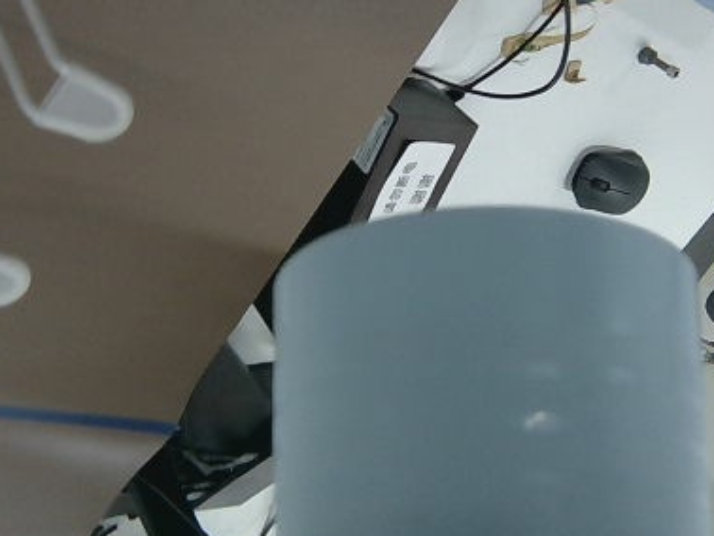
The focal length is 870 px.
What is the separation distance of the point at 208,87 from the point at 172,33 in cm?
4.0

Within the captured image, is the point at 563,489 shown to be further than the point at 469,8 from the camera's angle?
No

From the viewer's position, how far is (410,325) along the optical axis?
0.126m

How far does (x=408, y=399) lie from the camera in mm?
125

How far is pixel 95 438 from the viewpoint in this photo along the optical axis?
602 mm

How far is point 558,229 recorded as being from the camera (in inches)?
5.01

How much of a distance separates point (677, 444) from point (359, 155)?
0.510m

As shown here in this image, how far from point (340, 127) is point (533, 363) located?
16.45 inches

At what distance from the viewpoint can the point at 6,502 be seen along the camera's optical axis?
0.600 metres

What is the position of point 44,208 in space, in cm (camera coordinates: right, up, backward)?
(-16.1, 3.1, -46.1)

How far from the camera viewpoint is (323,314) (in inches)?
5.57

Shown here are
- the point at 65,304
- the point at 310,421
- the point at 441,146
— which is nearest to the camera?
the point at 310,421

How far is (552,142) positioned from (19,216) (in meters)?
0.516

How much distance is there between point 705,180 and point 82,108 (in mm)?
909

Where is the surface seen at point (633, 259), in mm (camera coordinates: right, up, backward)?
(42, 1, -130)

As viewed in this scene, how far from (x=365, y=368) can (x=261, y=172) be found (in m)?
0.398

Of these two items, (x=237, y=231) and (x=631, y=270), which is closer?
(x=631, y=270)

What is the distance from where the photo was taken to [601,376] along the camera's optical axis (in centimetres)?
12.2

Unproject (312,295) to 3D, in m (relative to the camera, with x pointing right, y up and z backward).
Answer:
(-0.007, -0.004, -0.146)

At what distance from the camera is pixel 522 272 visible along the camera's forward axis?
123mm

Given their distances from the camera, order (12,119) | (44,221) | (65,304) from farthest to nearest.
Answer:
(65,304) > (44,221) > (12,119)

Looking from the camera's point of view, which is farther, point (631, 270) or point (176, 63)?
point (176, 63)

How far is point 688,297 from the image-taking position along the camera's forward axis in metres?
0.142
